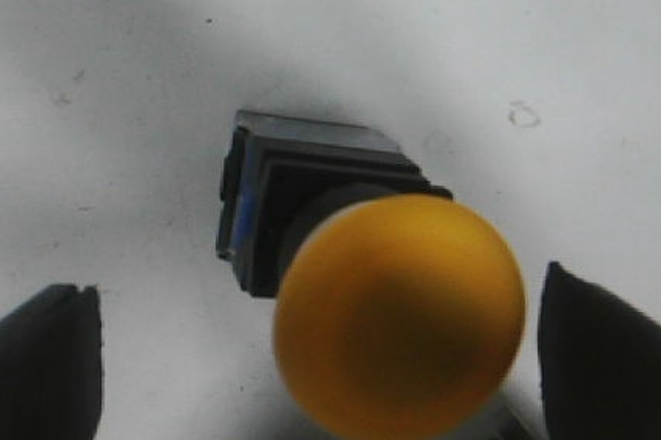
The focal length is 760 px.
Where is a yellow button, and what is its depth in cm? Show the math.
Pixel: (400, 317)
Endpoints: (275, 319), (522, 319)
Size in the image = 522 - 275 = 247 px
True size ≈ 3.7 cm
Depth = focal length * true size / size in the image = 760 * 3.7 / 247 = 11.4 cm
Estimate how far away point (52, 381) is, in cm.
9.6
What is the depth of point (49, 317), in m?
0.10
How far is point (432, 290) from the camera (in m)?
0.11
